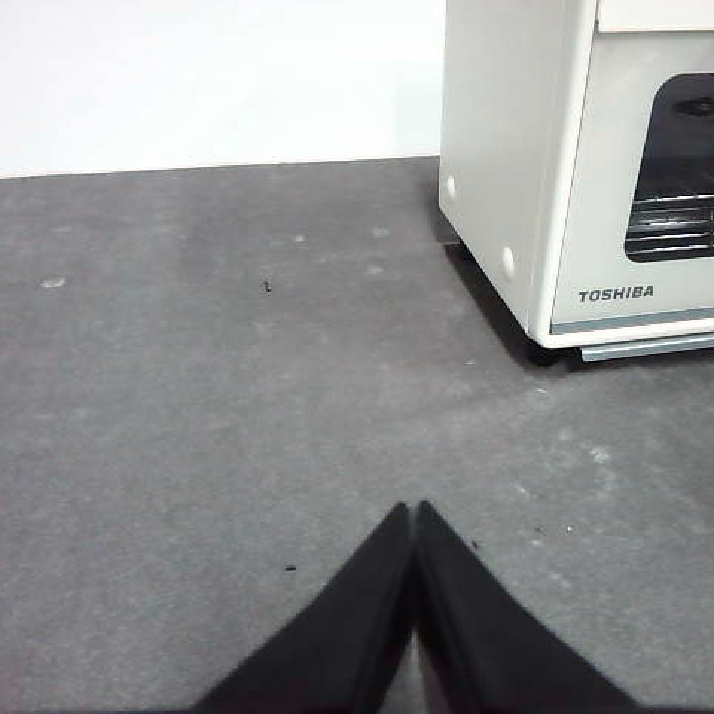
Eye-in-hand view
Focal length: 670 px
How far forward must the end effector still travel before its fingertips draw level with the cream toaster oven at column 659, row 164?
a) 3.3 centimeters
b) 21.7 centimeters
c) 6.2 centimeters
d) 11.6 centimeters
b
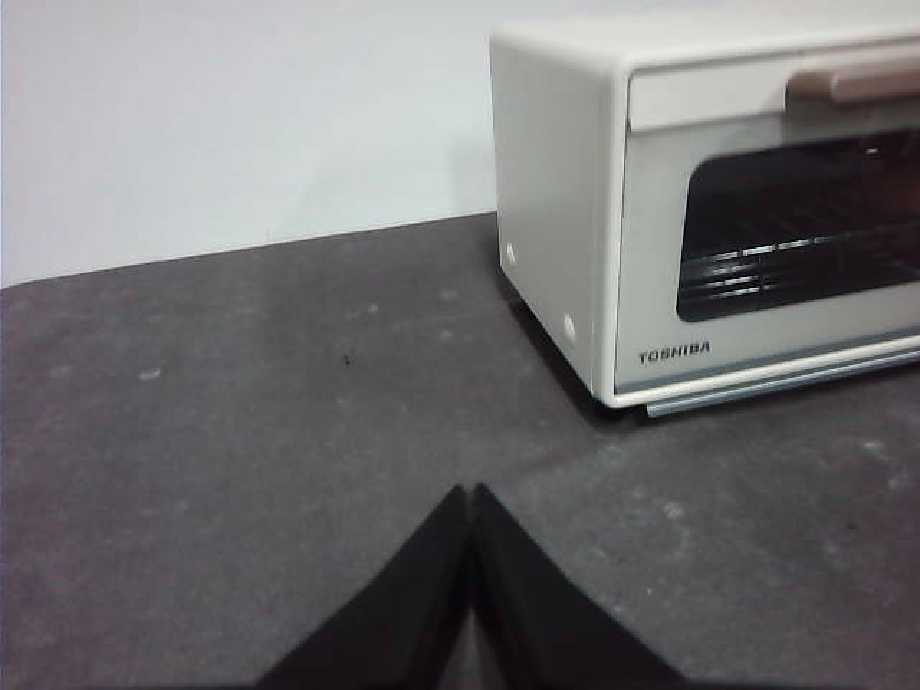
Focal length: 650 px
How far forward must the end effector still travel before its fingertips draw level with the cream toaster oven at column 707, row 161?
a) 5.7 centimeters
b) 20.6 centimeters
c) 3.0 centimeters
d) 10.8 centimeters
b
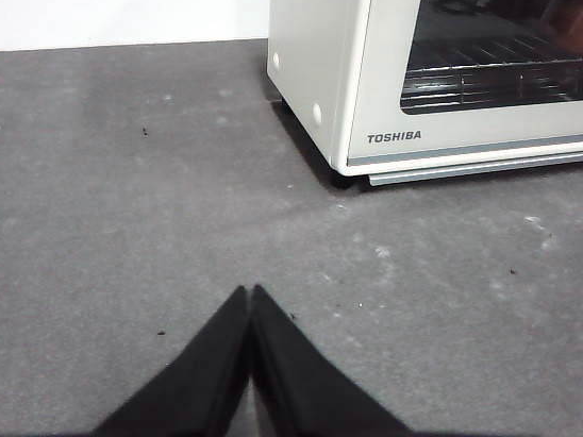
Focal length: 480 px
How far forward must the end effector still travel before its fingertips draw level with the cream toaster oven at column 472, row 91?
a) 94.1 centimeters
b) 23.7 centimeters
c) 187.7 centimeters
d) 47.2 centimeters
b
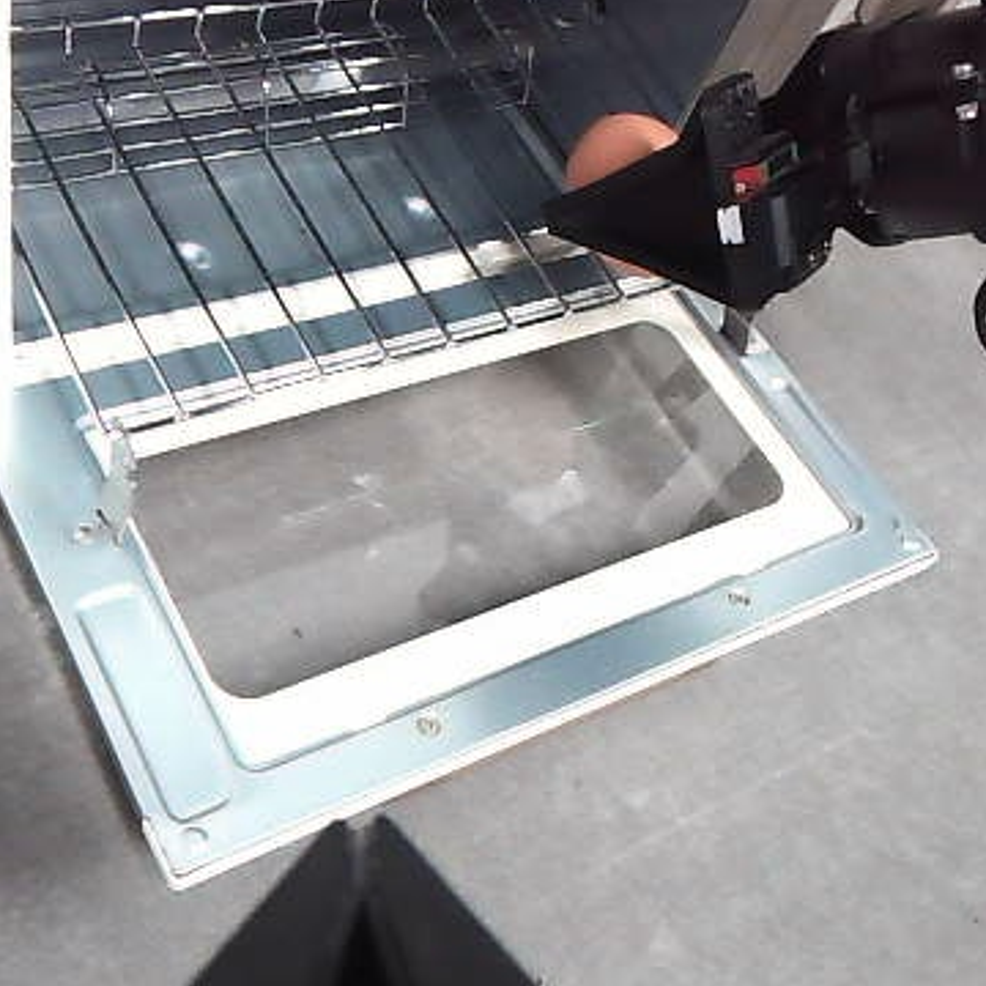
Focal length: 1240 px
How far forward must the end effector still travel before its fingertips draw level with the cream toaster oven at column 382, row 483?
a) 50.4 centimeters
b) 32.9 centimeters
c) 21.5 centimeters
d) 77.3 centimeters
b
